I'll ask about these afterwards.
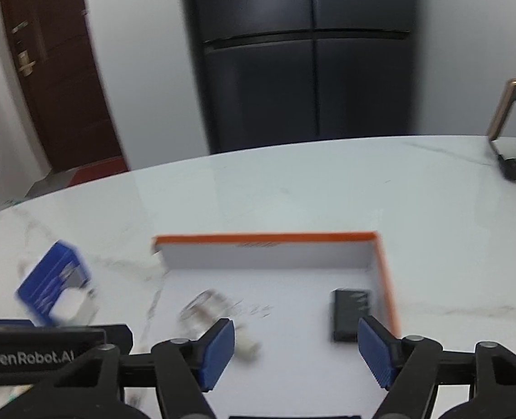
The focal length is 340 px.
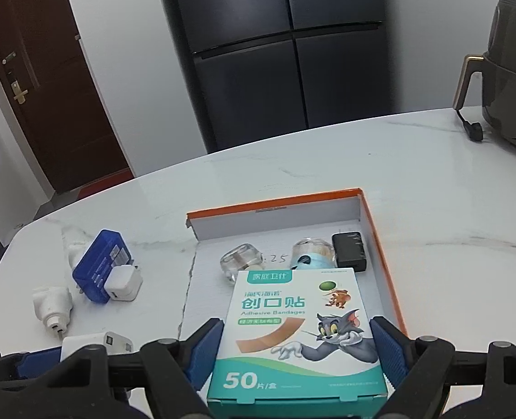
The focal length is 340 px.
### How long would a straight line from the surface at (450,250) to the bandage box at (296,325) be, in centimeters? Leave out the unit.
31.1

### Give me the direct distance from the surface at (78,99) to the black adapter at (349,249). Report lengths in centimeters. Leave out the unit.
227.5

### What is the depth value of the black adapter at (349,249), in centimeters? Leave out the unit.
36.7

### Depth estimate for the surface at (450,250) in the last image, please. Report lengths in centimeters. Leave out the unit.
35.8

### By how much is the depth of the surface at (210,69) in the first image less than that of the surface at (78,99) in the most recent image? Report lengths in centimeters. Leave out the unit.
82.9

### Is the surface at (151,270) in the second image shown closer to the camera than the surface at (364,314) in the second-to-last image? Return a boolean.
False

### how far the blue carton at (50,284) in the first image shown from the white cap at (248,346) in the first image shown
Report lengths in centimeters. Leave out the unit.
22.7

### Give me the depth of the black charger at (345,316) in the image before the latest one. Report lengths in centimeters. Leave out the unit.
26.9

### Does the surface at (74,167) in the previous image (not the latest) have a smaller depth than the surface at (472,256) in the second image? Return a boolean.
False

